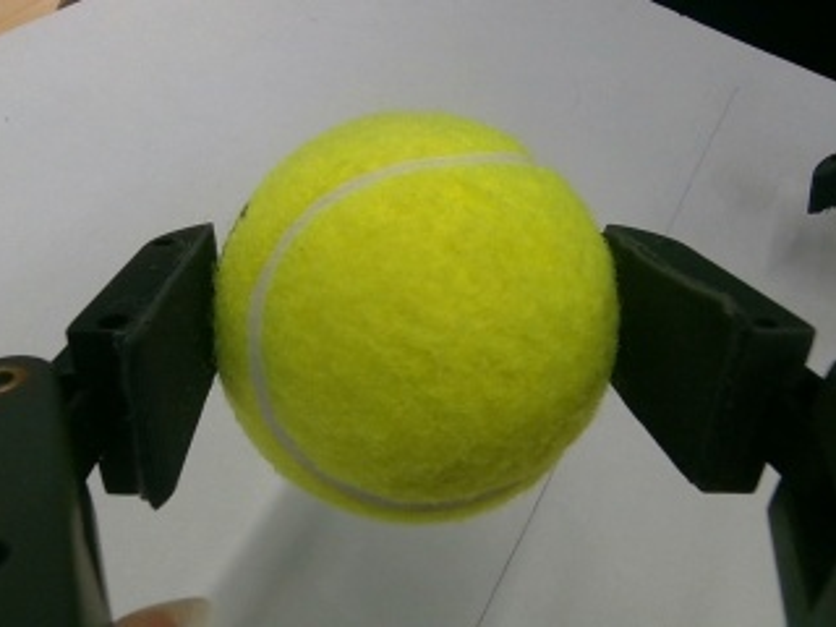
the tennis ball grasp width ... 6.3 centimetres
